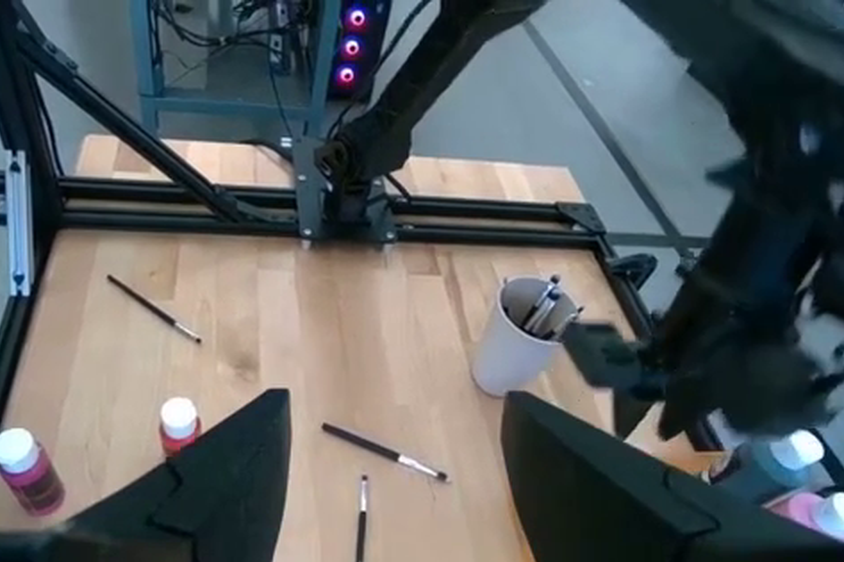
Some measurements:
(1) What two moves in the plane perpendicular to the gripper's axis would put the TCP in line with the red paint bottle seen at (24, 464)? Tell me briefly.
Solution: Shift 24.9 centimetres left and 19.5 centimetres down.
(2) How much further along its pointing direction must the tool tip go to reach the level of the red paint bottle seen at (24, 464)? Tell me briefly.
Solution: 26.1 centimetres.
